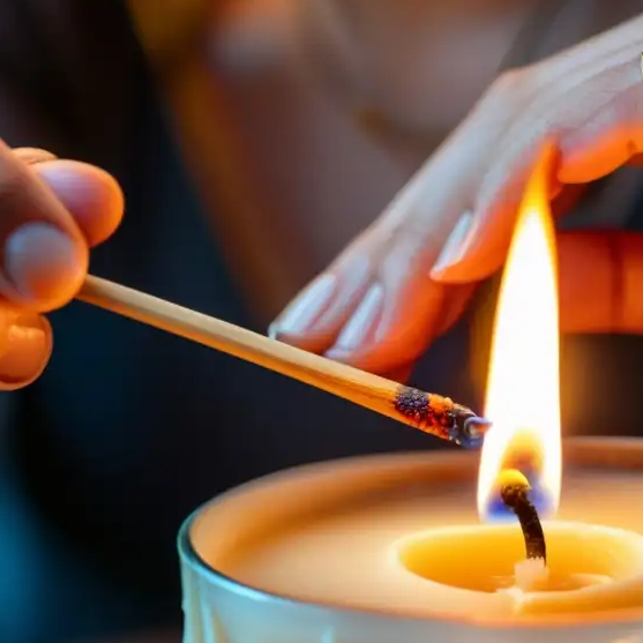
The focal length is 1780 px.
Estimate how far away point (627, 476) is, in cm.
23.1
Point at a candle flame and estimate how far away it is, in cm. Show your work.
Location: (528, 358)
Edges: (506, 515), (548, 146)
Size in the image = √((548 − 506)² + (515 − 146)²) = 371 px
True size ≈ 4.4 cm
Depth = focal length × true size / size in the image = 1780 × 4.4 / 371 = 21.1 cm
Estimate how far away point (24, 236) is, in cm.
21.2
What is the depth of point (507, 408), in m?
0.207
